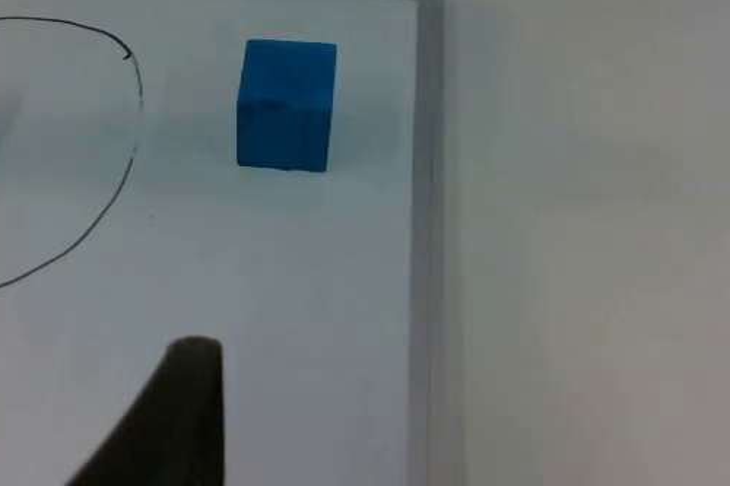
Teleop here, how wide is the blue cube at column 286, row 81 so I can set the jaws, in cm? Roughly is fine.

Approximately 5 cm

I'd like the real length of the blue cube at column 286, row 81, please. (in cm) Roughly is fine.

Approximately 7 cm

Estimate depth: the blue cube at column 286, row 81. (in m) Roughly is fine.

Approximately 0.45 m

